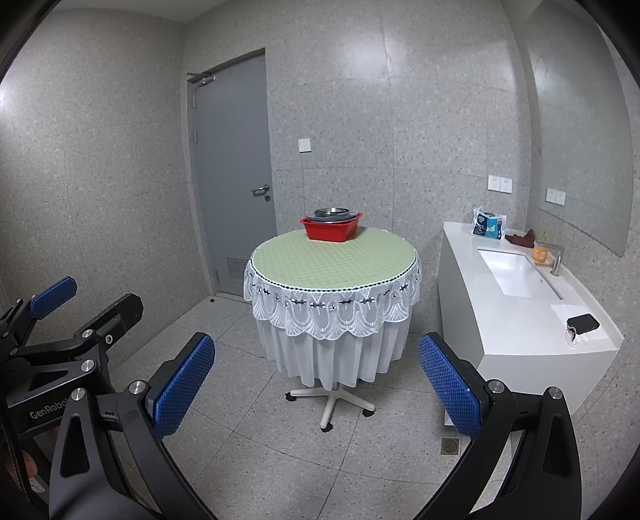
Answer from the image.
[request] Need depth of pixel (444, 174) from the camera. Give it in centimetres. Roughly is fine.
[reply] 127 cm.
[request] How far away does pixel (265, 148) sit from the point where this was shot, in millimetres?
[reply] 1662 mm.
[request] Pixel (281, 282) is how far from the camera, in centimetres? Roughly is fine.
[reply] 71 cm.
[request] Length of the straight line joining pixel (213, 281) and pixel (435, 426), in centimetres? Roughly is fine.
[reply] 233 cm.
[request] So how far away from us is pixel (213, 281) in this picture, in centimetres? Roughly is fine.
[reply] 242 cm.
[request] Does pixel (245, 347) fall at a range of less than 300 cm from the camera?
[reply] Yes.
